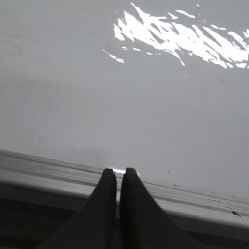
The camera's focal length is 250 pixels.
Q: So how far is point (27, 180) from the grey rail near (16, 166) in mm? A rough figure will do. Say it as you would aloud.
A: Twelve millimetres.
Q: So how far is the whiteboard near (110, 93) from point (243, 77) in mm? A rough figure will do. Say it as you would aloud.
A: One hundred four millimetres.
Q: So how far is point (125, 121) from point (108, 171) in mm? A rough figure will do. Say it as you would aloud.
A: Seventy-six millimetres.
